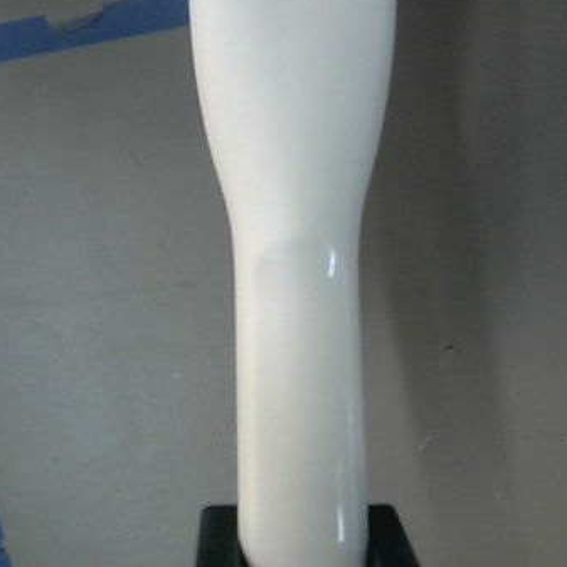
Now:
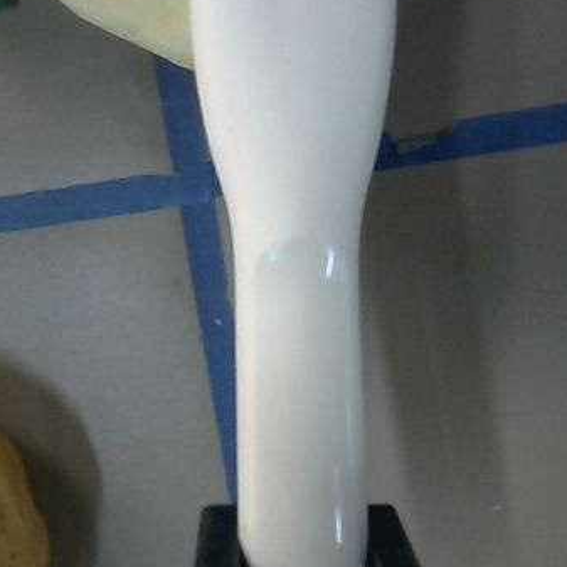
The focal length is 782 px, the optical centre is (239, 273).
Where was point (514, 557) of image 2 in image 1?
[203, 426]
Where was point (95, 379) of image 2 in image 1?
out of view
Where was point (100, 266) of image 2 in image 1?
out of view
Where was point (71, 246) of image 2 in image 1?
out of view
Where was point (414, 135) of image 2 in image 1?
[70, 18]
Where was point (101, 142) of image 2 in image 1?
out of view
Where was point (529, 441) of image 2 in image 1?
[206, 314]
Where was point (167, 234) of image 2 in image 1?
out of view
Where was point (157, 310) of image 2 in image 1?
out of view
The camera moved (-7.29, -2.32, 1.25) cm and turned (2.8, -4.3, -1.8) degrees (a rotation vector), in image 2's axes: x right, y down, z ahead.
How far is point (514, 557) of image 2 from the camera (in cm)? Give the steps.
Match in image 1: (203, 426)
Lens distortion: small
Corrected for the turn = (203, 426) rotated by (-2.8, 4.3, 1.8) degrees = (256, 466)
Parallax in x = 256 - 514 = -258 px
Pixels from centre = 256 - 239 = 17 px
Depth = (focal length * move right - pixels from centre * move ahead) / parallax = (782 * (-7.29) - 17 * 1.25) / (-258) = (-5700.78 - 21.25) / (-258) = -5722.03 / (-258) = 22.2 cm
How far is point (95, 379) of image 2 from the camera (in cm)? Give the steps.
Match in image 1: out of view, so can't triangulate
Depth ~ 22.3 cm
